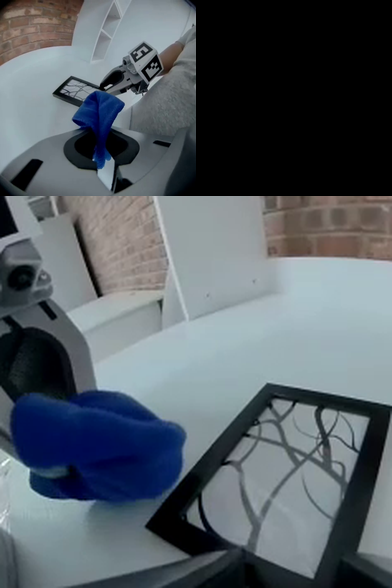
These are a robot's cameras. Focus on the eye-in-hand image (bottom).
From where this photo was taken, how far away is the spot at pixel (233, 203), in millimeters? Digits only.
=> 474
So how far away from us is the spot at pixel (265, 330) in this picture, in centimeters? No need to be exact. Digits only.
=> 36
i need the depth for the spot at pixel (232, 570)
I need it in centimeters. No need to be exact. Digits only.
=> 8
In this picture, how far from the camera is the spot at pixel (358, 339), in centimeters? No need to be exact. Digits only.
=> 27
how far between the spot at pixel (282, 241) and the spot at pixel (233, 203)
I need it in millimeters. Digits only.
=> 173
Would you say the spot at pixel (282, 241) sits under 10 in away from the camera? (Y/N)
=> N
